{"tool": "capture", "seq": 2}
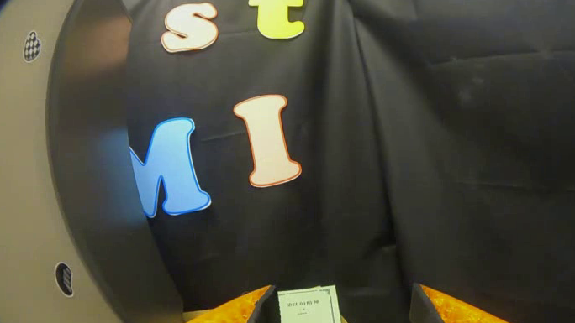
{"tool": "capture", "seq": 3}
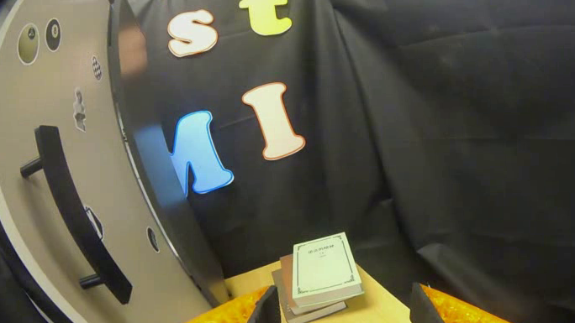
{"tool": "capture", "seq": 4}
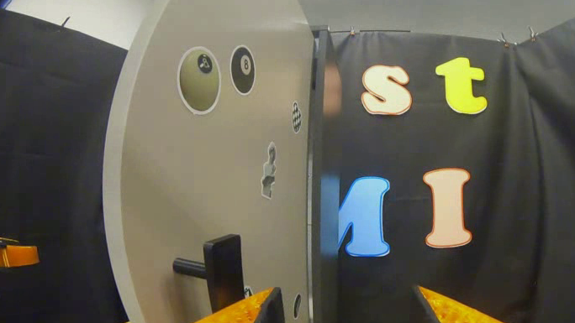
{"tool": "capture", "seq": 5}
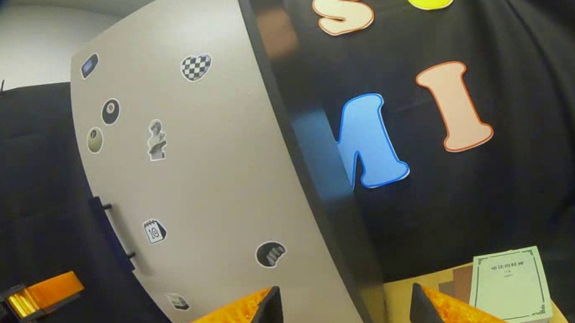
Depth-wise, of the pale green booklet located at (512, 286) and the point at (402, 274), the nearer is the pale green booklet located at (512, 286).
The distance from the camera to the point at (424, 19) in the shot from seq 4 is ninety-eight centimetres.
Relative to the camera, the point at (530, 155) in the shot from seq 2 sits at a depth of forty-two centimetres.
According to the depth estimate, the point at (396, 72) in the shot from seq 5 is seventy-four centimetres from the camera.
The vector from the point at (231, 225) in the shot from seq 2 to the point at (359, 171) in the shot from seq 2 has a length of forty-four centimetres.
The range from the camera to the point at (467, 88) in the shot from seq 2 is fifty-five centimetres.
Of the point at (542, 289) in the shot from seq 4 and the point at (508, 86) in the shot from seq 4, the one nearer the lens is the point at (542, 289) in the shot from seq 4.
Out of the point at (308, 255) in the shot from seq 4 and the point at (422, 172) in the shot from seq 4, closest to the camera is the point at (308, 255) in the shot from seq 4.
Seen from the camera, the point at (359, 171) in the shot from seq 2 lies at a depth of eighty centimetres.
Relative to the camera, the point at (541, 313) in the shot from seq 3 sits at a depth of forty-four centimetres.
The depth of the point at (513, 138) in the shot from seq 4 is seventy-one centimetres.
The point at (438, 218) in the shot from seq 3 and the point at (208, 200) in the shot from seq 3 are eighty centimetres apart.
